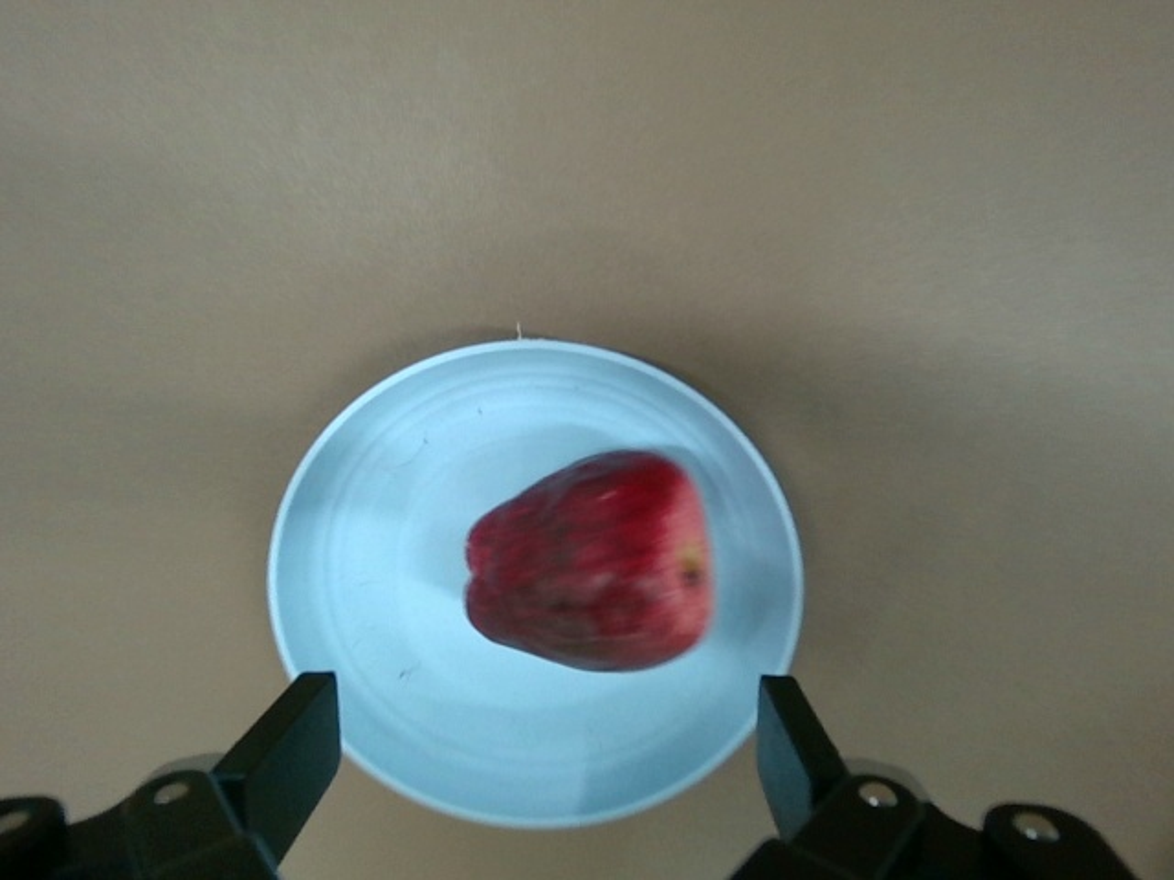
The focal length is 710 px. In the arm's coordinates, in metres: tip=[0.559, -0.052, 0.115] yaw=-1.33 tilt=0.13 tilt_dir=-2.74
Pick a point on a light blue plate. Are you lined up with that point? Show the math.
Light blue plate: pixel (496, 734)
Spot straight below the gripper: (554, 621)
Error right in the image ≈ -0.030 m
Error up in the image ≈ -0.084 m
Image right, in the arm's axes = (cos(yaw), sin(yaw)) = (cos(-1.33), sin(-1.33)) = (0.238, -0.971)
Image up, in the arm's axes = (-sin(yaw), cos(yaw)) = (0.971, 0.238)
Move = error right × image right + error up × image up = -0.030 × (0.238, -0.971) + (-0.084) × (0.971, 0.238) = (-0.089, 0.009) m
New position = tip + move = (0.559, -0.052) + (-0.089, 0.009) = (0.470, -0.043) m
Length of the move = √((-0.089)² + 0.009²) = 0.089 m
Lined up (within 0.02 m)? 0.089 ≥ 0.02, so no
